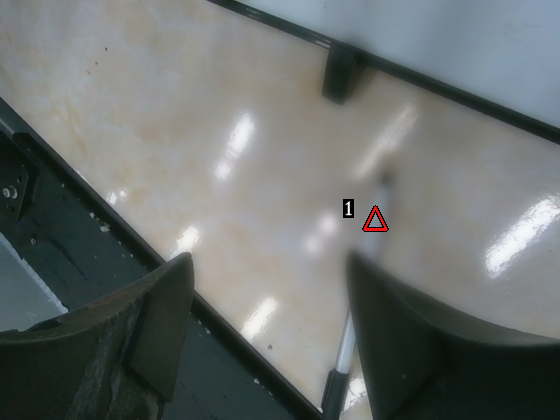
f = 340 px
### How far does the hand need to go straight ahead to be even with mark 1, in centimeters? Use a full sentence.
Mark 1 lies ahead of the gripper tips, along the gripper axis, by 4.3 cm.

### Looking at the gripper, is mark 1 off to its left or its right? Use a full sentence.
The lateral correction needed for mark 1 is to the right.

